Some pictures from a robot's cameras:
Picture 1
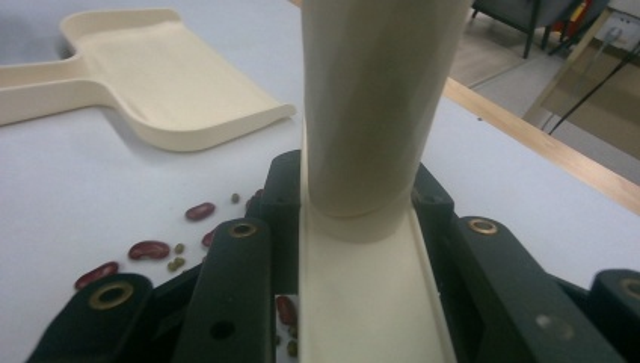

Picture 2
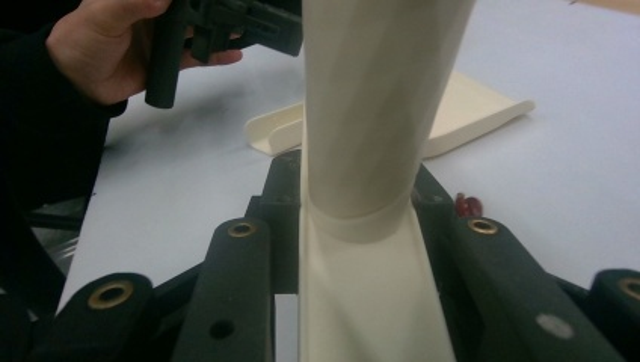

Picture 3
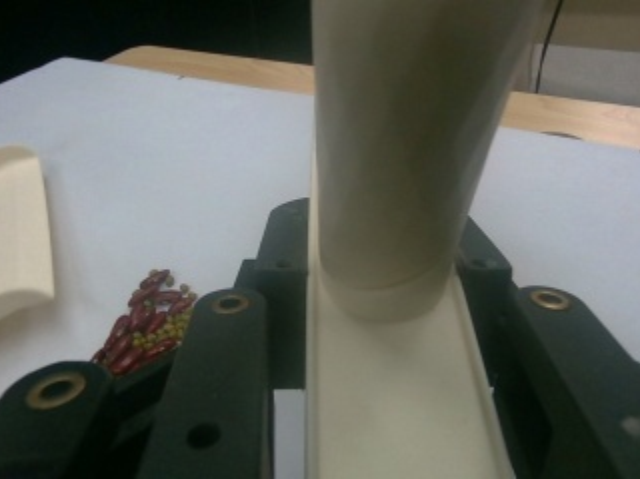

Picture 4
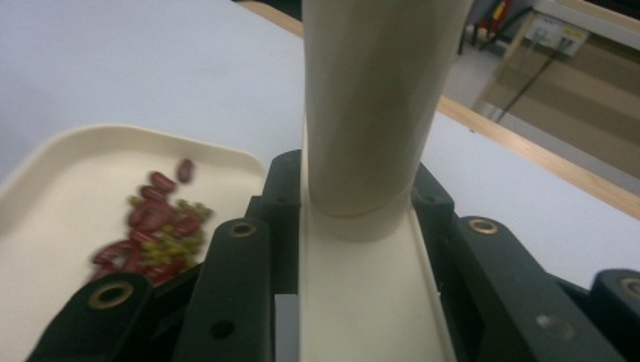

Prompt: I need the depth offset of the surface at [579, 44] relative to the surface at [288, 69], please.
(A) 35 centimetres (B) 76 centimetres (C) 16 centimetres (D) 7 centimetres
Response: (B) 76 centimetres

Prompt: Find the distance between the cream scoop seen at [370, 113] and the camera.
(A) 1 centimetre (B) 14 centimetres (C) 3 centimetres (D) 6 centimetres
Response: (D) 6 centimetres

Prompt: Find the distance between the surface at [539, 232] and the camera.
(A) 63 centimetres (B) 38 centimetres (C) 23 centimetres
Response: (C) 23 centimetres

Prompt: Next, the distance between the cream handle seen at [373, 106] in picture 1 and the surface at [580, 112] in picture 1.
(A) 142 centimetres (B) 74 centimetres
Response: (A) 142 centimetres

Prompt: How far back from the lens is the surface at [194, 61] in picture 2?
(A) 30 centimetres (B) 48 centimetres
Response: (A) 30 centimetres

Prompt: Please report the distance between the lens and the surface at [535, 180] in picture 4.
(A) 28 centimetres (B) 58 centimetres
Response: (A) 28 centimetres

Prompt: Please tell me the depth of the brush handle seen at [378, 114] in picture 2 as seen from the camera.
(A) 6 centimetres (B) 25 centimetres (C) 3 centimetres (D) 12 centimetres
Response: (A) 6 centimetres

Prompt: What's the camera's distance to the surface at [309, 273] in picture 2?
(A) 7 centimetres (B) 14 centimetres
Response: (A) 7 centimetres

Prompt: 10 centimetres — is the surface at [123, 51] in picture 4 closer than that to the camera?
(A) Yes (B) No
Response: (B) No

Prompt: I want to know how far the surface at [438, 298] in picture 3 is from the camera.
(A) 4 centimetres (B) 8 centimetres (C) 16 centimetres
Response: (B) 8 centimetres

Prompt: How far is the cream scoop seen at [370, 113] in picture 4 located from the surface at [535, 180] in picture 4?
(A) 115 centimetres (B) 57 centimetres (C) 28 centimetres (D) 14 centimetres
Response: (C) 28 centimetres

